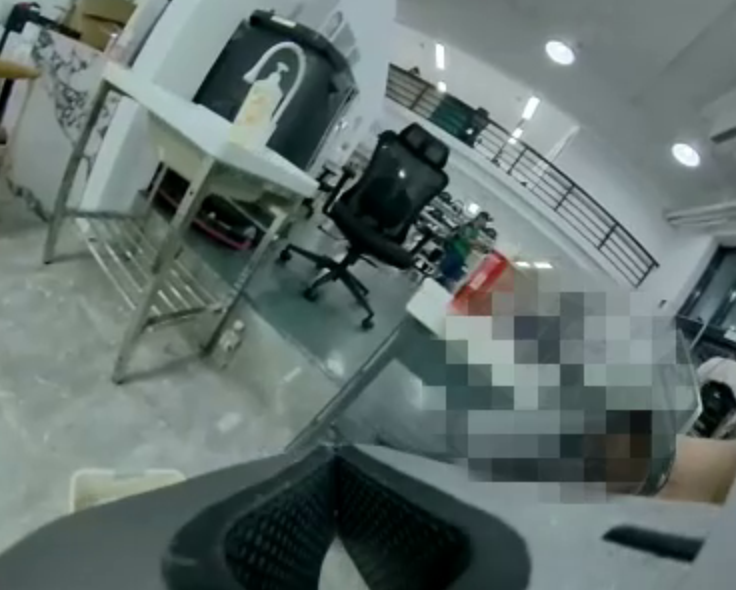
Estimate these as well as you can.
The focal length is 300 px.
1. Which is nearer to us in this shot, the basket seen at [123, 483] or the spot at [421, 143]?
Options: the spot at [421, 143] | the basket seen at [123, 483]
the basket seen at [123, 483]
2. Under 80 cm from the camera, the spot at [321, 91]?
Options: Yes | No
No
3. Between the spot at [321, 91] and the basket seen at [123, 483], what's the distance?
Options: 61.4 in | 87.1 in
61.4 in
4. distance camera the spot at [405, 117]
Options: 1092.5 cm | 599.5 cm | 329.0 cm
599.5 cm
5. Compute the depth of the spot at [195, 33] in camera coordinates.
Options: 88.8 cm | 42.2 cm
88.8 cm
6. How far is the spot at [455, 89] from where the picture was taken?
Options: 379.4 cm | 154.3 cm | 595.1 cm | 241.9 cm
595.1 cm
